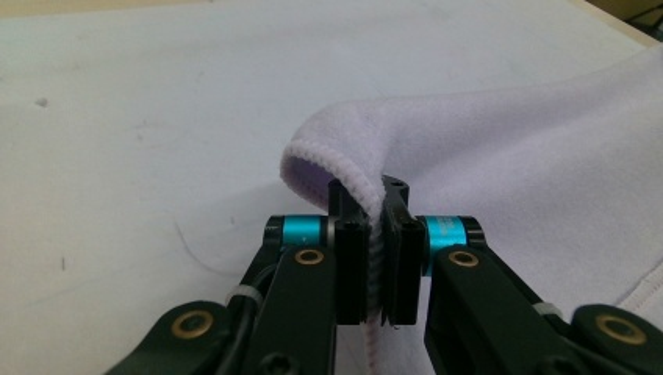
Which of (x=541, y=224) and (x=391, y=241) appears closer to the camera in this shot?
(x=391, y=241)

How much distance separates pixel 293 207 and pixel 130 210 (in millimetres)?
72

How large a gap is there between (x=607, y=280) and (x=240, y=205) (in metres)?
0.184

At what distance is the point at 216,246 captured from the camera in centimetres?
14.6

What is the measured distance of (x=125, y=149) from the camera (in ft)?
0.557

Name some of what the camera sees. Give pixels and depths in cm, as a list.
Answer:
- stitched hem (376, 227): 9.0 cm

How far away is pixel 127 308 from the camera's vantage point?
12.6 cm

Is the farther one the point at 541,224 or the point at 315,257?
the point at 541,224

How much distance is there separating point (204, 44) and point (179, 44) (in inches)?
0.64

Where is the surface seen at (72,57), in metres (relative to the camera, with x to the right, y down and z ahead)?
(-0.158, -0.080, 0.205)

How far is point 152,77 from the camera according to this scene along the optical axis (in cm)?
20.5

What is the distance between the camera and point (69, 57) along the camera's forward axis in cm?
20.5

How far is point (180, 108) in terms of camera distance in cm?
19.3

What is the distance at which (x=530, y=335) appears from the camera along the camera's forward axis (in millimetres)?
51

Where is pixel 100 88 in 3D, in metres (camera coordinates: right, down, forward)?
(-0.133, -0.057, 0.193)

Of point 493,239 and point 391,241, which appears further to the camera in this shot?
point 493,239

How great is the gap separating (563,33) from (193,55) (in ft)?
1.163

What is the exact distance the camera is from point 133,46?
0.724ft
